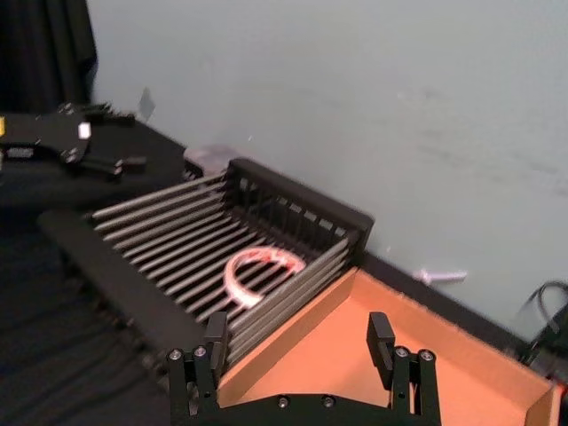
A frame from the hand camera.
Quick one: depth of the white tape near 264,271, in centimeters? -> roughly 41.4 cm
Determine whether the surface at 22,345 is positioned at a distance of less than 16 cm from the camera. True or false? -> false
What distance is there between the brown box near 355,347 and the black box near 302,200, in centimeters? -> roughly 17.6 cm
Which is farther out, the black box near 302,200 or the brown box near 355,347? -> the black box
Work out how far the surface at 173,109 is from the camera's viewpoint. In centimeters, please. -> roughly 77.2 cm
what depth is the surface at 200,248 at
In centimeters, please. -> roughly 43.5 cm
